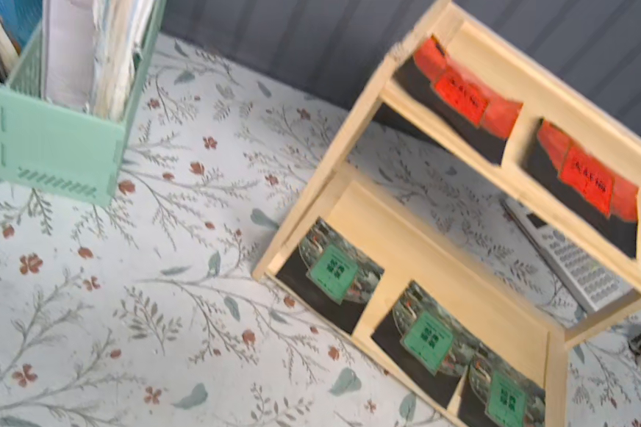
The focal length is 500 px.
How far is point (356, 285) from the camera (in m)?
0.449
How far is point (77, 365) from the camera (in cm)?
34.3
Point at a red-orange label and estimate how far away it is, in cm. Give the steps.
Position in the image: (587, 175)
Opposite edges: (565, 159), (612, 196)
Span in pixels = √((612 - 565)² + (196 - 159)²) = 60 px
True span ≈ 3.7 cm
Distance from the camera = focal length × true span / span in pixels = 500 × 3.7 / 60 = 30.8 cm
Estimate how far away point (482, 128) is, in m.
0.303
